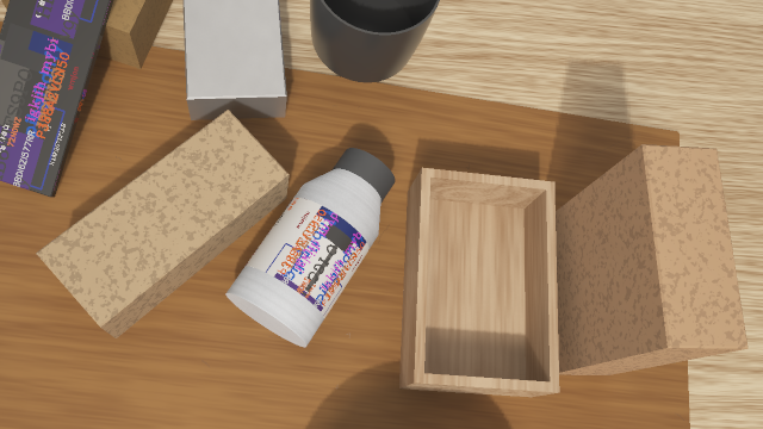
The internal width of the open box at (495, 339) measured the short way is 6.0 cm.
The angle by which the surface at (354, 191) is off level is 28 degrees.
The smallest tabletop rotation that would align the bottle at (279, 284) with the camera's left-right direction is 59 degrees.
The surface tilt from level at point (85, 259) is 0 degrees.
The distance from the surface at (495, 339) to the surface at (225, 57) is 19.9 cm.
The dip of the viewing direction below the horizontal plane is 70 degrees.
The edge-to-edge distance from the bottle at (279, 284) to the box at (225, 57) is 4.1 cm.
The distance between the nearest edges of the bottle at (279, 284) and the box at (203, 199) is 0.6 cm.
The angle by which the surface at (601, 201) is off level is 90 degrees.
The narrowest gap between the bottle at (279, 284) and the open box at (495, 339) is 1.1 cm.
